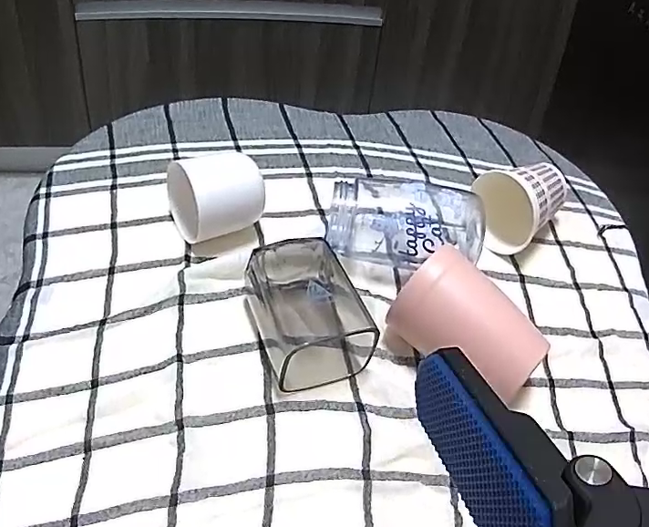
[request] Which is further off, the surface at (177,219) or the surface at (336,379)?
A) the surface at (336,379)
B) the surface at (177,219)
[reply] B)
[request] Which is further off, the surface at (612,237) or the surface at (406,51)?
A) the surface at (406,51)
B) the surface at (612,237)
[reply] A)
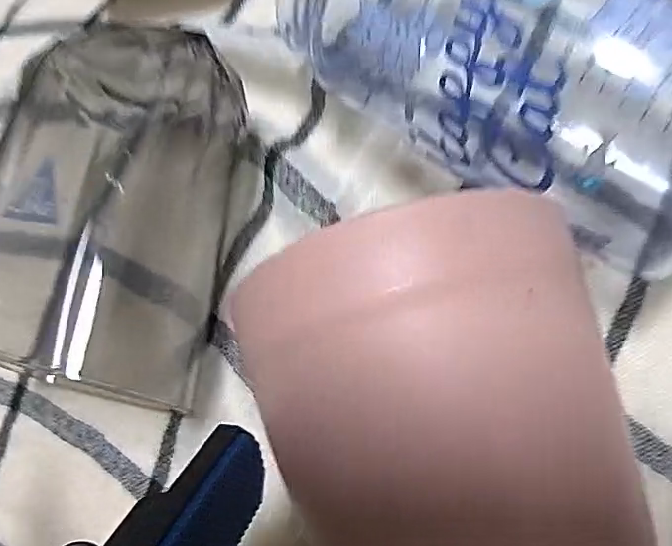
[request] Which is further off, the surface at (553,391) or the surface at (201,265)?
A) the surface at (553,391)
B) the surface at (201,265)
[reply] B)
[request] Which is further off, the surface at (526,106) or the surface at (188,519)?
A) the surface at (526,106)
B) the surface at (188,519)
[reply] A)
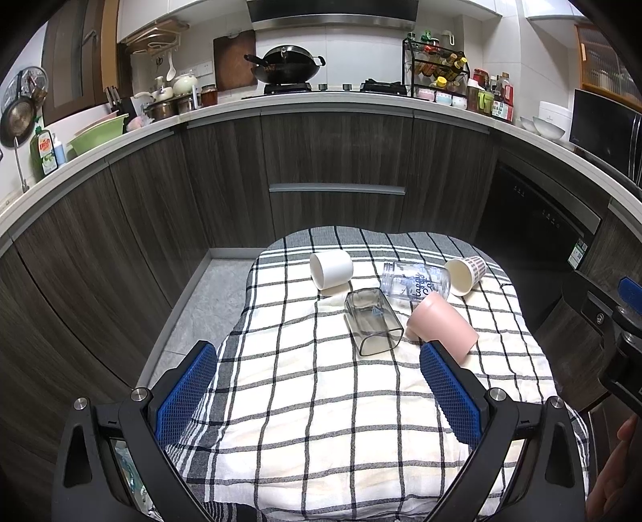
[request] Which is further off, the surface at (237,248) or the surface at (323,310)?
A) the surface at (237,248)
B) the surface at (323,310)
[reply] A)
[request] Which is further off, the surface at (322,324) or the surface at (256,253)?
A) the surface at (256,253)
B) the surface at (322,324)
[reply] A)
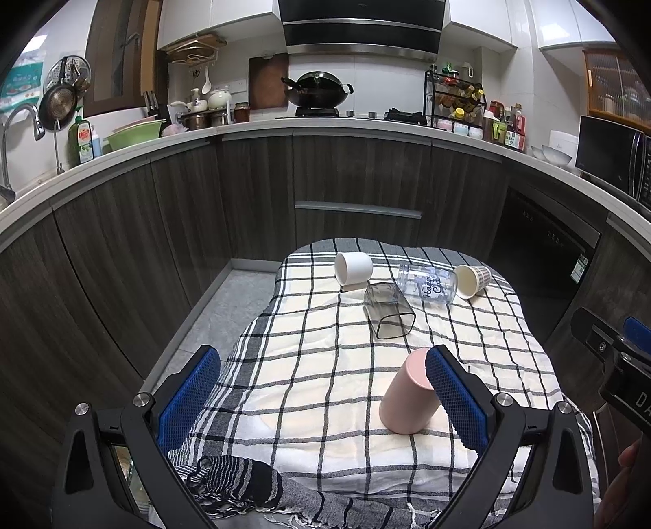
[request] Which is further off, the surface at (196,340) or the surface at (243,336)?
A) the surface at (243,336)
B) the surface at (196,340)
[reply] B)
[request] Which is further off, the surface at (127,258) or the surface at (197,164)?
A) the surface at (127,258)
B) the surface at (197,164)
[reply] B)
